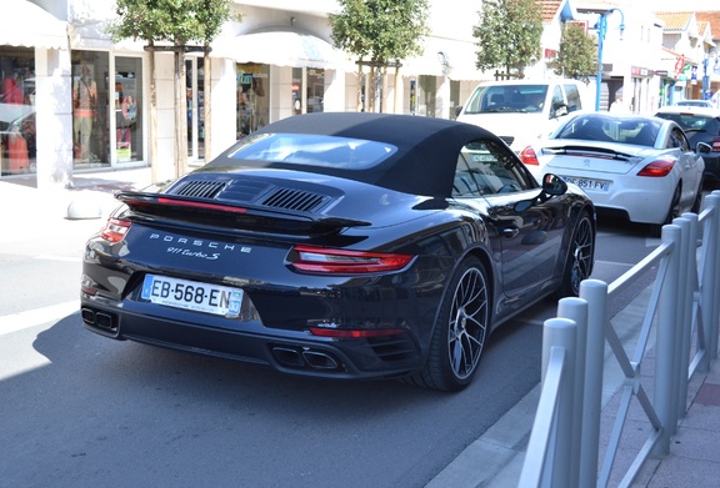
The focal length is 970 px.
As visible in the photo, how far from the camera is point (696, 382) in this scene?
555cm

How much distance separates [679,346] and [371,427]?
60.2 inches

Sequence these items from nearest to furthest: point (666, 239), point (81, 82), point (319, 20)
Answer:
point (666, 239) < point (81, 82) < point (319, 20)

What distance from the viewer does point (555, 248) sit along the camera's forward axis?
23.1 ft

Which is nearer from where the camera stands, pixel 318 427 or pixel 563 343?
pixel 563 343

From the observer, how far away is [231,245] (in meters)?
4.75

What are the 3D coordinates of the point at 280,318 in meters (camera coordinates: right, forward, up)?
(-0.38, 4.60, -0.35)

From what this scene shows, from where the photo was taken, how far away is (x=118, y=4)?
1466 cm

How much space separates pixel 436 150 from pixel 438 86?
2845cm

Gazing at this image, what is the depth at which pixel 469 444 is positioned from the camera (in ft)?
15.4

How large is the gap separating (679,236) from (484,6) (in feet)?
87.6

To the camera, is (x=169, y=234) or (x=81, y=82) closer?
(x=169, y=234)

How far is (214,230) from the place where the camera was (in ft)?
15.8

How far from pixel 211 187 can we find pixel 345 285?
101cm

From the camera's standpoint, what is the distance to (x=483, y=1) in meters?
30.0

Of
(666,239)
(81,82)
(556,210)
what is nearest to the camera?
(666,239)

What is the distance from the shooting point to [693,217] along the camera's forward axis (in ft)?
14.7

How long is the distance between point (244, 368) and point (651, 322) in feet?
8.19

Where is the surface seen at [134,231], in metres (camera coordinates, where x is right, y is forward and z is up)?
(-1.18, 5.07, 0.07)

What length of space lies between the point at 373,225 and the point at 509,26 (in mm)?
25503

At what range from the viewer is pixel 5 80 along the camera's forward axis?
16.8m

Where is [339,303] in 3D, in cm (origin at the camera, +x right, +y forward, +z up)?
(-10, 458, -28)

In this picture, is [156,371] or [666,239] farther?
[156,371]
